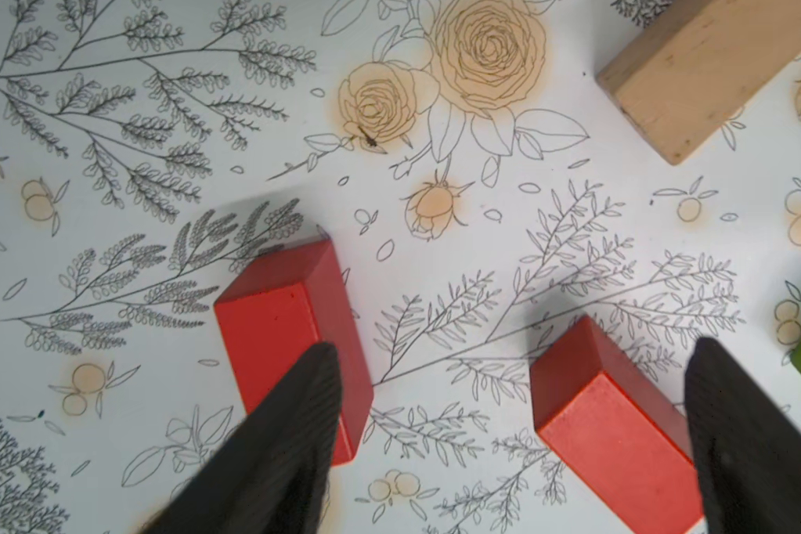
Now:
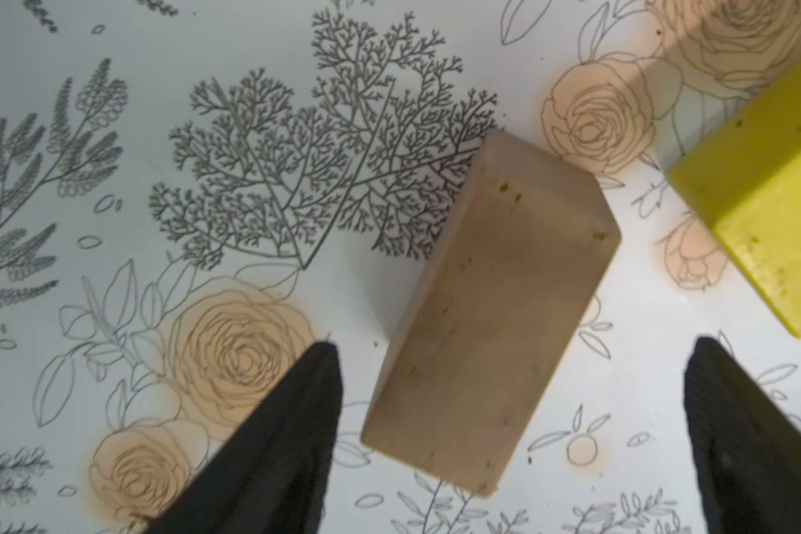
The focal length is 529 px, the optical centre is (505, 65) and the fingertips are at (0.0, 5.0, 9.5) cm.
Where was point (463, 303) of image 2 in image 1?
[709, 28]
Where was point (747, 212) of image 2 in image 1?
out of view
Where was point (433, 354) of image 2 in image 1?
[686, 52]
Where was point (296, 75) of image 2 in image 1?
out of view
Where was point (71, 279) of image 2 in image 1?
out of view
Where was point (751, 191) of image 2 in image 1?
out of view
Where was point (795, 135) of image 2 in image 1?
out of view
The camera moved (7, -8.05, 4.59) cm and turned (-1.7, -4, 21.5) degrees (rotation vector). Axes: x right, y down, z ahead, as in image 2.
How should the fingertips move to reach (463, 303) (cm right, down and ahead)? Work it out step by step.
Same point in image 1: (709, 28)
Lens distortion: small
Corrected for the turn = (709, 28) rotated by (1.7, 4, -21.5) degrees = (721, -70)
Disparity in y = -70 - 303 = -373 px
Pixels from centre = -70 - 65 = -135 px
Depth = (focal length * move down - pixels from centre * move ahead) / disparity = (529 * (-8.05) - (-135) * 4.59) / (-373) = (-4258.45 - (-619.65)) / (-373) = -3638.8 / (-373) = 9.8 cm
Right of the camera: about -0.8 cm
Down from the camera: about 4.1 cm
From the fingertips = (right, down, depth) - fingertips = (-0.8, 4.1, 9.8) - (0.0, 5.0, 9.5) = (-0.8, -0.9, 0.3) cm
Between the fingers? maybe
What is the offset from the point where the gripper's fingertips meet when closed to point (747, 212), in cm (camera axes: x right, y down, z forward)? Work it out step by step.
Same point in image 1: out of view, so can't triangulate
Estimated depth: about 9.9 cm
Right of the camera: about 4.5 cm
Down from the camera: about 2.6 cm
From the fingertips = (right, down, depth) - fingertips = (4.5, 2.6, 9.9) - (0.0, 5.0, 9.5) = (4.5, -2.4, 0.4) cm
Between the fingers? no
